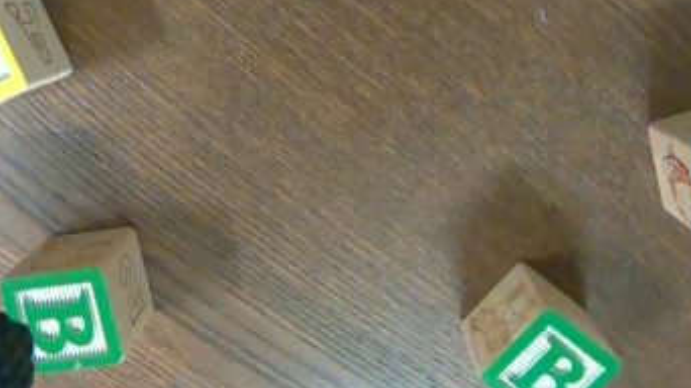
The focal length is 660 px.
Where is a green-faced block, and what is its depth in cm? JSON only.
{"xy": [77, 292], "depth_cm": 18.2}
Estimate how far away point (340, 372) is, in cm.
22.1
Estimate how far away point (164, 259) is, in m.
0.213
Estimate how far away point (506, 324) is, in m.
0.195
